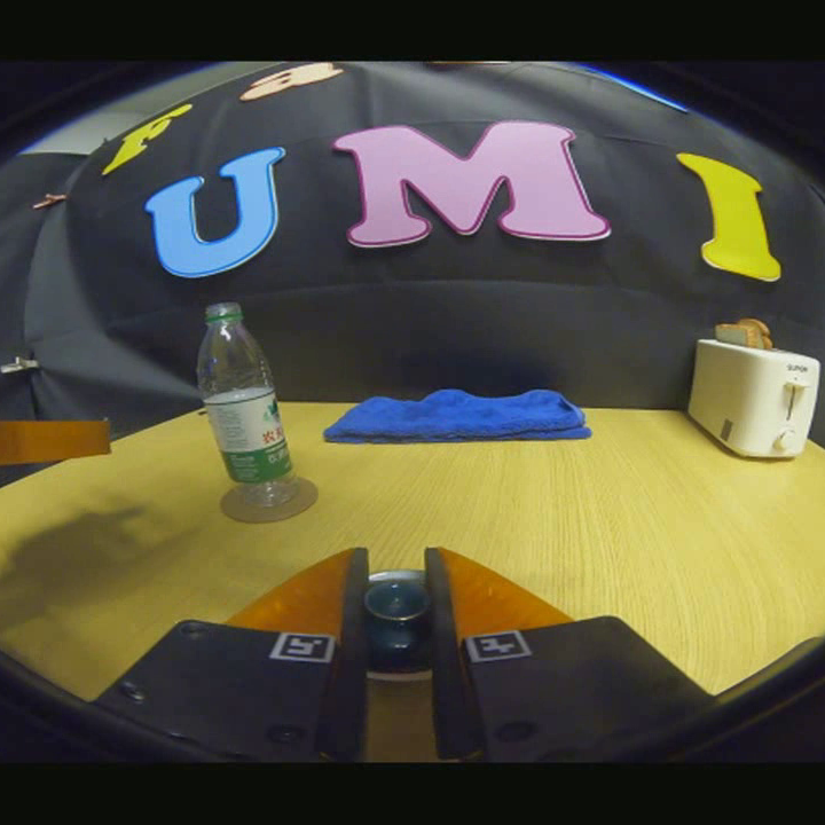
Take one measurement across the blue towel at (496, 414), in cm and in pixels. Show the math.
True size ~ 34.7 cm
Opposite edges: (341, 418), (582, 413)
Apparent size = sqrt((582 - 341)**2 + (418 - 413)**2) = 241 px
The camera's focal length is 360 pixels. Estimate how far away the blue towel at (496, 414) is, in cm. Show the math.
Depth = focal length * true size / apparent size = 360 * 34.7 / 241 = 51.8 cm
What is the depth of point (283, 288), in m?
0.558
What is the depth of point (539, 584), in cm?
19.9
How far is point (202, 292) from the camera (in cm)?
59.5
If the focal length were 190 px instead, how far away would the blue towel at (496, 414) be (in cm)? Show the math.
Depth = focal length * true size / apparent size = 190 * 34.7 / 241 = 27.4 cm
